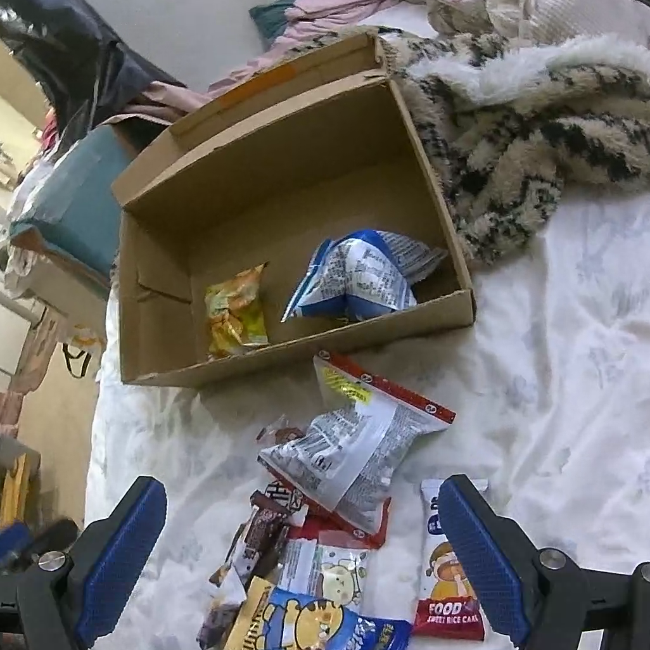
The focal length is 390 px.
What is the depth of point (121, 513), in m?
0.089
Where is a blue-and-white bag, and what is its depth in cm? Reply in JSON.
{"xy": [355, 277], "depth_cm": 26.5}
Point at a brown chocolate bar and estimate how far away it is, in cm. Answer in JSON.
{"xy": [264, 534], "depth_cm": 26.1}
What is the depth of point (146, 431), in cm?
40.8
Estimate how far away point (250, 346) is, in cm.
32.4
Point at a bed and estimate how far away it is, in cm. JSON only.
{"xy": [634, 347], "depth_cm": 19.4}
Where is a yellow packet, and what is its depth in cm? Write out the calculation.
Location: (236, 318)
Edge pixels: (206, 311), (262, 310)
Apparent span = sqrt((262 - 206)^2 + (311 - 310)^2) = 56 px
Physical span: about 5.2 cm
Distance from the camera = focal length * physical span / apparent span = 390 * 5.2 / 56 = 36.2 cm
